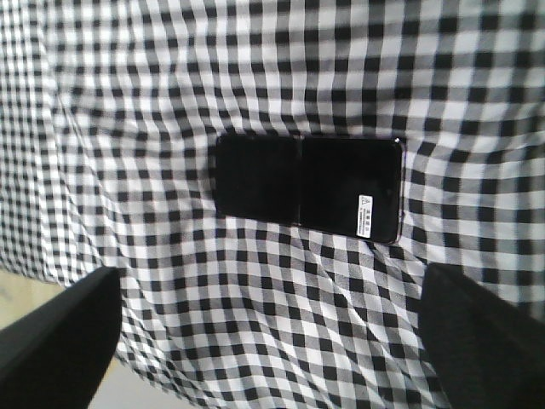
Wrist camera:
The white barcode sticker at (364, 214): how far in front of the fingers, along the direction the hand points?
7.0 inches

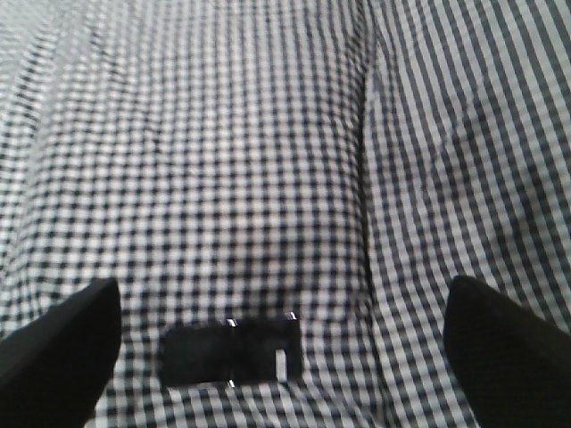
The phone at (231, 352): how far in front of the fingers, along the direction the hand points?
12.4 inches

